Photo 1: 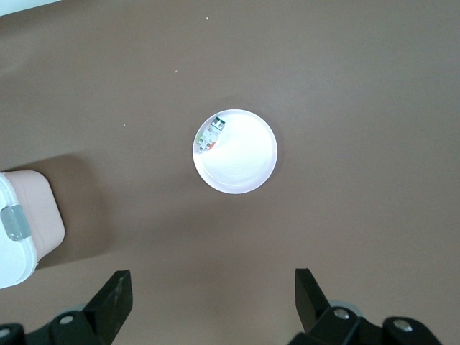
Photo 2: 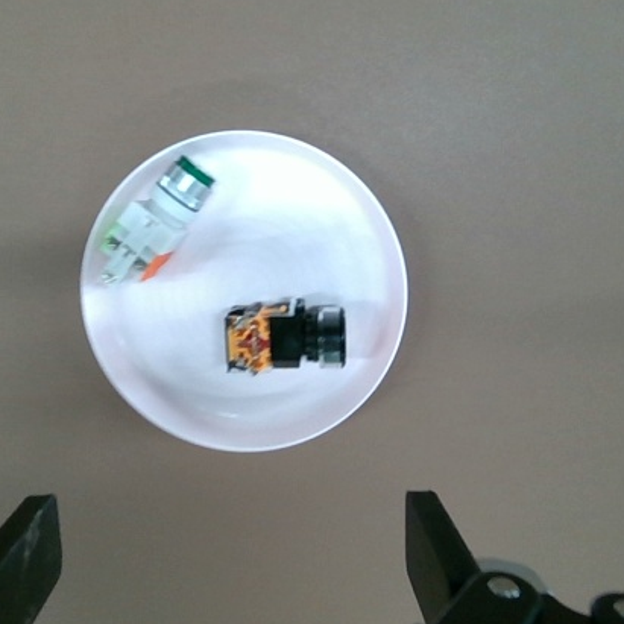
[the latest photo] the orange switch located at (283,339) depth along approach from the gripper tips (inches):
6.5
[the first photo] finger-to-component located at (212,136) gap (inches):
17.6
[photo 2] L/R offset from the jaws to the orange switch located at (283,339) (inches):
right 0.8
